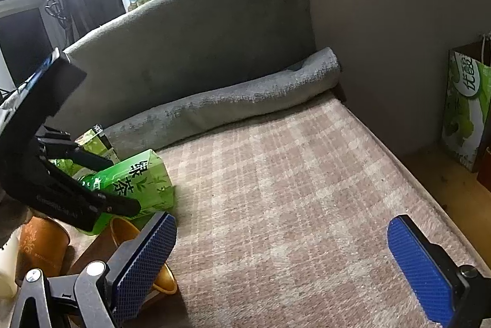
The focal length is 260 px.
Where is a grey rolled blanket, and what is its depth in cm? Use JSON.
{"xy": [237, 100], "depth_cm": 31.2}
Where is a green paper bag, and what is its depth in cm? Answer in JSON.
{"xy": [474, 104], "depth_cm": 37.9}
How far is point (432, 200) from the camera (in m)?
0.17
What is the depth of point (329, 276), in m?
0.15
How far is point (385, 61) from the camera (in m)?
0.40
